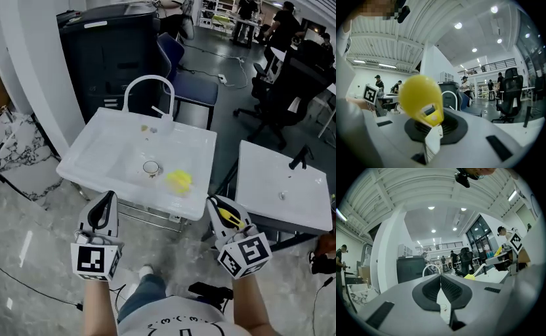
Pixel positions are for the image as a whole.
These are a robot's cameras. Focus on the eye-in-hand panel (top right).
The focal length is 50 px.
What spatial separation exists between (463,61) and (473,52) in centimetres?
145.6

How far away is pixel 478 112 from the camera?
2.154ft

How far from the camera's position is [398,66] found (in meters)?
2.700

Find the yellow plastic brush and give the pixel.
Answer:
[421,98]

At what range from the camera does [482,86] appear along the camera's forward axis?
383.7cm

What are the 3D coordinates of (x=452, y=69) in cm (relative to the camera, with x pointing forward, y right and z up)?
(332.6, 94.2, 92.8)

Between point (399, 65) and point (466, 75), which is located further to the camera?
point (466, 75)

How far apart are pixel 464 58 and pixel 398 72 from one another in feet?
21.769

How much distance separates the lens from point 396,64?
221.6 cm

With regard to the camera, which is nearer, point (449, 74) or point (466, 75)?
point (449, 74)

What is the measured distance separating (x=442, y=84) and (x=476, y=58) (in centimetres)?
605.4

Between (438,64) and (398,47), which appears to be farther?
(438,64)

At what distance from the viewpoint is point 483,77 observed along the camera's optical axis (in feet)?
12.637

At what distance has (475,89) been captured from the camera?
4129 mm

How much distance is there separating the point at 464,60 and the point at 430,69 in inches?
227.59

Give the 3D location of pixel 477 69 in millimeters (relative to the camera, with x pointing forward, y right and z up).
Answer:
(4376, 4164, 1451)

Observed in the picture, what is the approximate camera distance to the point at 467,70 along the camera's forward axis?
16.683 ft

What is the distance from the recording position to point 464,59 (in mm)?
5164
